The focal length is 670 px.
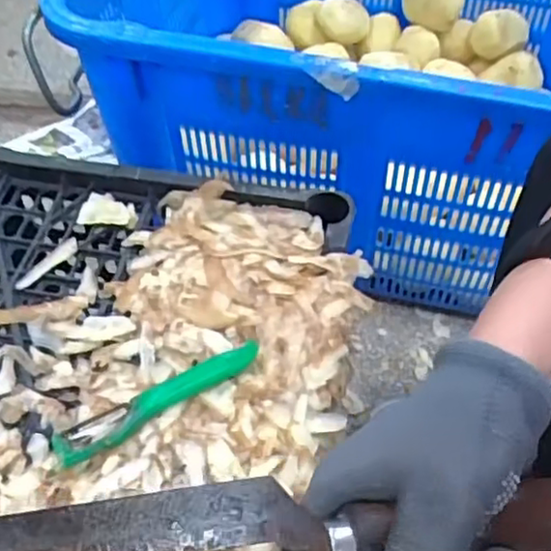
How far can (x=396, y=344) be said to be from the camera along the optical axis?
33.03 inches

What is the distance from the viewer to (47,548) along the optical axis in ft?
0.678

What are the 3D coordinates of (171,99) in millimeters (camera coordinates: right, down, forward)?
(-100, -169, 688)

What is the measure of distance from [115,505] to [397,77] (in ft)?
1.521

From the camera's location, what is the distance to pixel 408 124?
0.629 metres

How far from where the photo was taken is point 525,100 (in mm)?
575

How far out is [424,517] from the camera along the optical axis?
0.206 m

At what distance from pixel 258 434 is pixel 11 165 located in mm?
357

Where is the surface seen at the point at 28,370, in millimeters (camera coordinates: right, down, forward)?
(-185, 73, 508)

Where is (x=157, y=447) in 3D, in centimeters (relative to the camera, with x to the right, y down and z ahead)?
(-7.9, 11.6, 44.1)

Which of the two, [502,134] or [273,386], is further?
[502,134]

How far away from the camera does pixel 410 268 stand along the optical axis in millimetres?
799

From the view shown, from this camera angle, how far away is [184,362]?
0.498 meters

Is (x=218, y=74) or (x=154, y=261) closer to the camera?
(x=154, y=261)

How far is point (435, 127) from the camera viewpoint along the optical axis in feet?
2.046

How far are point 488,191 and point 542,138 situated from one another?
87mm

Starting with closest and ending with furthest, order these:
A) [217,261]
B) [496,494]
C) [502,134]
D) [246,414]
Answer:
[496,494], [246,414], [217,261], [502,134]

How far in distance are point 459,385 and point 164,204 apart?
16.63 inches

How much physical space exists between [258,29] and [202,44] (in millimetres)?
321

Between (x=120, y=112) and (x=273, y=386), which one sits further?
(x=120, y=112)

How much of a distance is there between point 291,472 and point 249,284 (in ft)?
0.531

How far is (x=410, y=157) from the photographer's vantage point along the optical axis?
0.667 meters

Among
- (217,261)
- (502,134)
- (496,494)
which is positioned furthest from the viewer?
(502,134)
